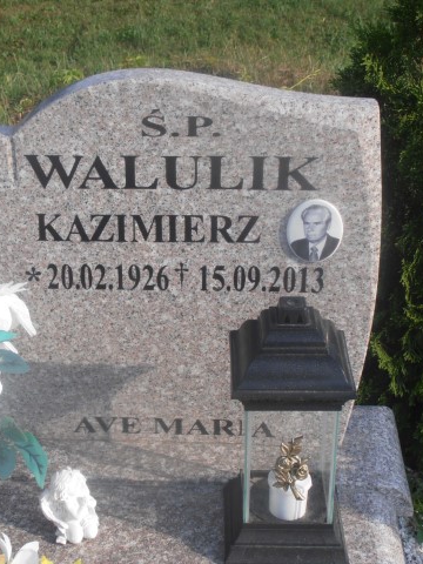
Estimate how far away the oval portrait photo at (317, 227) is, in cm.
178.0
